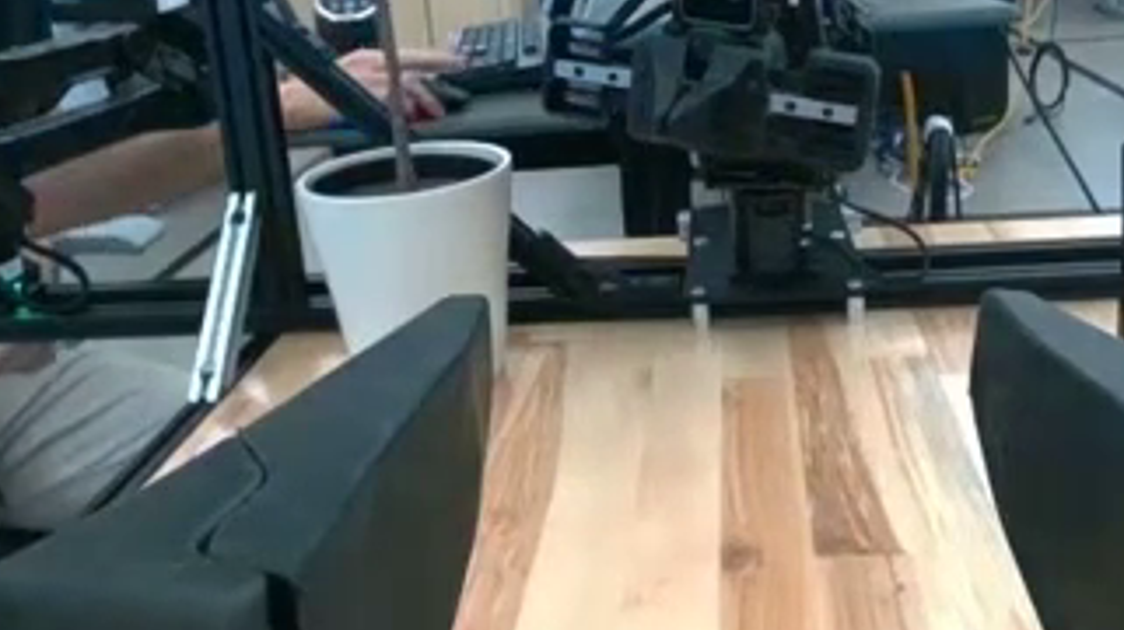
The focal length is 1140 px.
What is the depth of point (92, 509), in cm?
60.5
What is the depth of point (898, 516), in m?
0.544
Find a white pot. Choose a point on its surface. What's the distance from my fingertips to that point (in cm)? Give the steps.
Where the fingertips would meet: at (740, 344), depth: about 10.9 cm
White pot: at (411, 246), depth: about 66.1 cm
Forward = object depth - fingertip depth = 66.1 - 10.9 = 55.2 cm
Right of the fingertips: about -13.7 cm
Down from the fingertips: about 3.7 cm
Straight-line distance = sqrt(forward^2 + right^2 + down^2) = sqrt(55.2^2 + (-13.7)^2 + 3.7^2) = 57.0 cm
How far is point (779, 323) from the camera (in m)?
0.781
